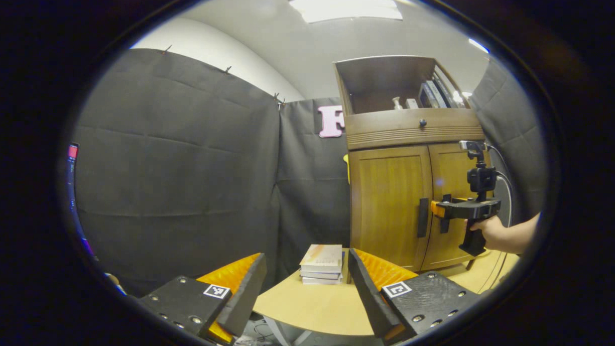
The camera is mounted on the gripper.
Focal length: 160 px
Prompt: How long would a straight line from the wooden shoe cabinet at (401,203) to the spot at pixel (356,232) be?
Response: 0.167m.

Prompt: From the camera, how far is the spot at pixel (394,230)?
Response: 0.393m.

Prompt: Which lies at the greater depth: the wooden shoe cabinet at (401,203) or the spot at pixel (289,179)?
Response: The spot at pixel (289,179).

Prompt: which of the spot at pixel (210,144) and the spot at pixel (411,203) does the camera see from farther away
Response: The spot at pixel (210,144).

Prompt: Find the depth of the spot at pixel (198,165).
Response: 0.680m.

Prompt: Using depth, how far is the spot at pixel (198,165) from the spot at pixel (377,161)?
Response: 0.796m.

